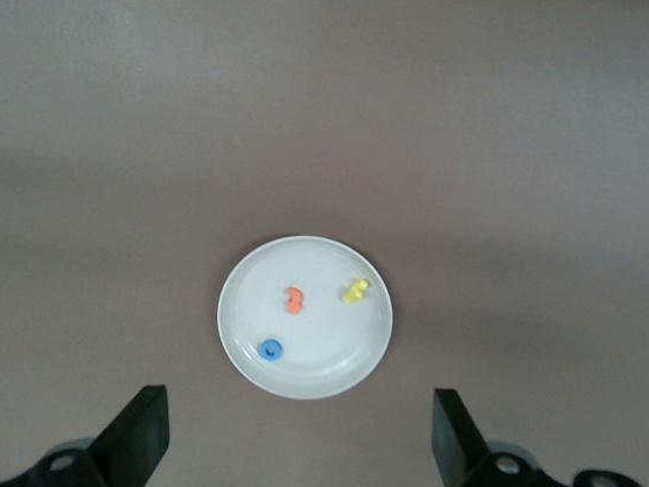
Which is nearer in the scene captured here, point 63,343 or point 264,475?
point 63,343

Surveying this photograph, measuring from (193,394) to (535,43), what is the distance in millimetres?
564

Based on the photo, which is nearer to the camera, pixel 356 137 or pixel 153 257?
pixel 356 137

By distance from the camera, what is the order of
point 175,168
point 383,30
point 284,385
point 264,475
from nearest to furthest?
1. point 383,30
2. point 175,168
3. point 284,385
4. point 264,475

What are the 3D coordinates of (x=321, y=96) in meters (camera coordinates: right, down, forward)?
(-0.003, -0.157, 0.480)

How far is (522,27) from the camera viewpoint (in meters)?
0.459

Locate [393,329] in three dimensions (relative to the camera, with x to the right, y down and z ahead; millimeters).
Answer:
(83, 103, 542)

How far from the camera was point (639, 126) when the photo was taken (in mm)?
480

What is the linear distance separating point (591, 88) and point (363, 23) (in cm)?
25.4

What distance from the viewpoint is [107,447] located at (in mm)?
115

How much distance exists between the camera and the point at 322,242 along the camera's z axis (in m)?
0.503

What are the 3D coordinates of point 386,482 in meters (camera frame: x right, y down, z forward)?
(0.082, 0.314, 0.594)

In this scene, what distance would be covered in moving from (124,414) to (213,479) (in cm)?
54.4

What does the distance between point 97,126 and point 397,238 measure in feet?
1.160

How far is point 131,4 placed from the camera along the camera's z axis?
46.2 cm

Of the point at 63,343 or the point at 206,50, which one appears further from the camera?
the point at 63,343

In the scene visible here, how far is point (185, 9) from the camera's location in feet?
1.515

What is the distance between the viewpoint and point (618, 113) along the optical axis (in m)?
0.477

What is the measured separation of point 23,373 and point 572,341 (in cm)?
67.6

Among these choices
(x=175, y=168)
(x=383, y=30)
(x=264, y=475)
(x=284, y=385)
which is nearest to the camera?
(x=383, y=30)

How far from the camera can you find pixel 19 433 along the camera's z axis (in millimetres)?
587

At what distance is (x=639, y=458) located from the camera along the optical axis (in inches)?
22.70

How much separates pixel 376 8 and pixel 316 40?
0.069 m
